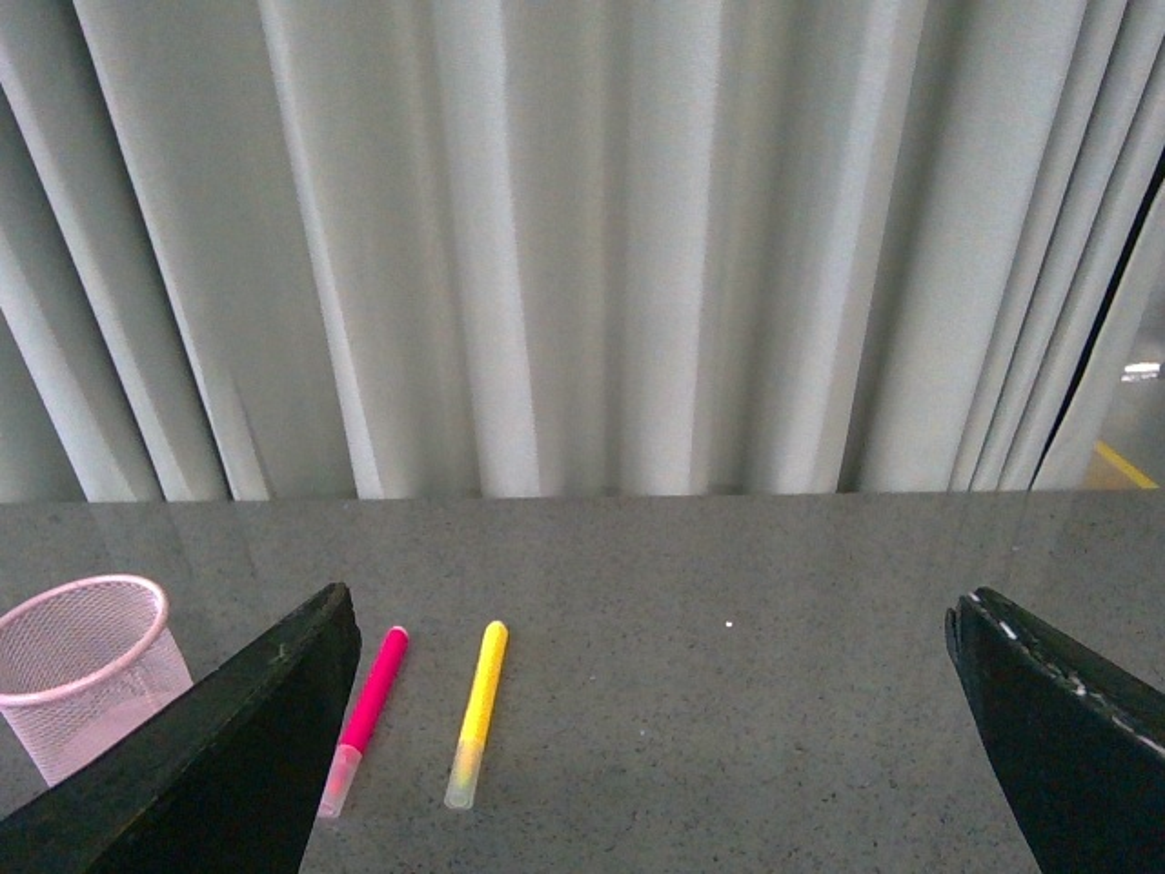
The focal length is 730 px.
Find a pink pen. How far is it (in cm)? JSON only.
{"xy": [354, 741], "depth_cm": 41.5}
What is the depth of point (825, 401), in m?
0.605
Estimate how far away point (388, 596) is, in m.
0.547
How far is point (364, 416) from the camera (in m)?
0.618
